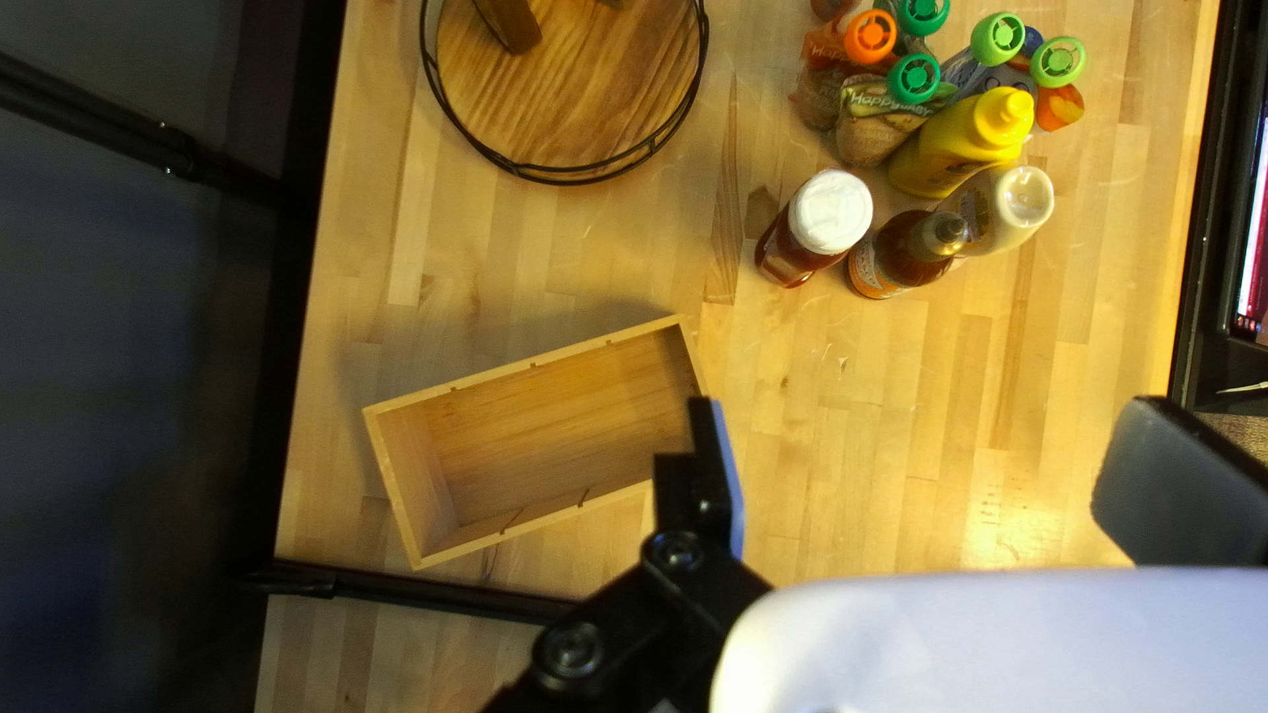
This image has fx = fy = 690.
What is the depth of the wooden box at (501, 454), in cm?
56.8
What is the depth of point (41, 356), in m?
0.545
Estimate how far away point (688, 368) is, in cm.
60.6
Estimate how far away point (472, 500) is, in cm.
61.6
